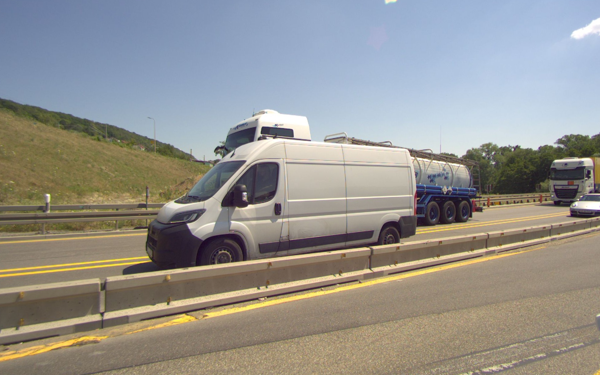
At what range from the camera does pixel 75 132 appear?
41306mm

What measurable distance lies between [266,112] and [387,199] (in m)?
5.08

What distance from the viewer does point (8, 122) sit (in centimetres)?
2686

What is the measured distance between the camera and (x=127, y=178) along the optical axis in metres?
34.9

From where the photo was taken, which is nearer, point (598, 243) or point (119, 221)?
point (598, 243)

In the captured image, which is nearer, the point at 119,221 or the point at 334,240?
the point at 334,240

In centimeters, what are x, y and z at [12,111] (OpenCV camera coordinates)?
(-2757, -702, 3091)

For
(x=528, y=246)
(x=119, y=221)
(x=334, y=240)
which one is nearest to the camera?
(x=334, y=240)

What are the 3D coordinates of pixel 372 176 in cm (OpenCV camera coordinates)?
(162, -23, 721)

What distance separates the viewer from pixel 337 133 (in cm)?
1266

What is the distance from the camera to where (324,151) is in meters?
6.52

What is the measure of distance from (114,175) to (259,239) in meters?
31.8

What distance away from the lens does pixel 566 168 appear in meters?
29.6

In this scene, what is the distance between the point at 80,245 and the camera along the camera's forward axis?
26.3 feet

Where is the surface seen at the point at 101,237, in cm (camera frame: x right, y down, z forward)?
(-579, 140, 941)

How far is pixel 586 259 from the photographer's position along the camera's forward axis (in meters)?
7.14

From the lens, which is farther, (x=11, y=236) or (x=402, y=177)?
(x=11, y=236)

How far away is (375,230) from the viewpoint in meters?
7.23

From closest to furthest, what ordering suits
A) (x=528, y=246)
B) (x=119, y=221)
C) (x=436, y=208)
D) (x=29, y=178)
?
(x=528, y=246), (x=119, y=221), (x=436, y=208), (x=29, y=178)

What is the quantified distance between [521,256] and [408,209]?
2682 millimetres

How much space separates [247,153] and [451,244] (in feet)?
15.9

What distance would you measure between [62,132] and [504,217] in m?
43.6

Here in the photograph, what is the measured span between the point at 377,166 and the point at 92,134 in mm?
49872
